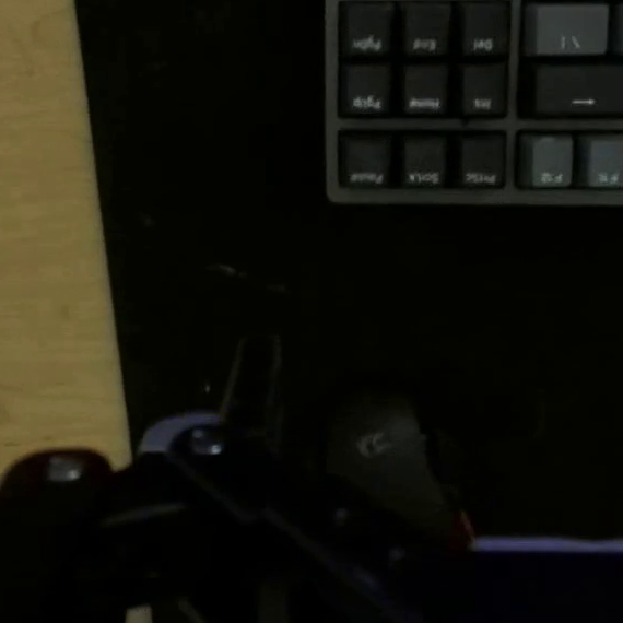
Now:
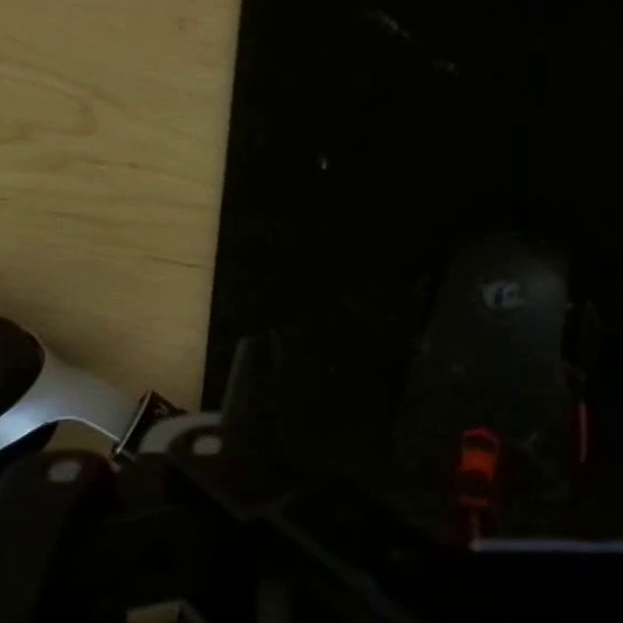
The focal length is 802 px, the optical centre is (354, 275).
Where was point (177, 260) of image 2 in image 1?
hidden
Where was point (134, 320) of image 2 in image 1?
hidden
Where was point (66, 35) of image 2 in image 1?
out of view
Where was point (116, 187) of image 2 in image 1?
hidden
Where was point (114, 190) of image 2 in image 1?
hidden
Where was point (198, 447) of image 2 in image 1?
on the gripper
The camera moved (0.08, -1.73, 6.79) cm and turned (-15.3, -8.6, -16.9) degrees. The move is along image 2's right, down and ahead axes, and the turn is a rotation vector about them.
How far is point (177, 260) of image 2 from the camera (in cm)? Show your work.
In image 1: hidden, so can't triangulate
Depth ≈ 31.0 cm
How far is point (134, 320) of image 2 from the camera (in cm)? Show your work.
In image 1: hidden, so can't triangulate
Depth ≈ 33.1 cm
